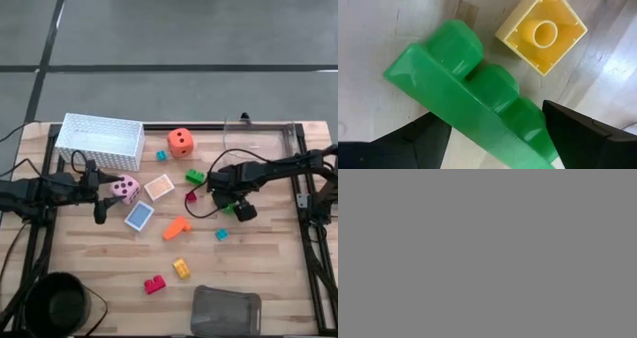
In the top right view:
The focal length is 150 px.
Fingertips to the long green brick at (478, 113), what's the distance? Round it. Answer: 4 cm.
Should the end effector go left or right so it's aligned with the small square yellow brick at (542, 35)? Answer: Easy: right.
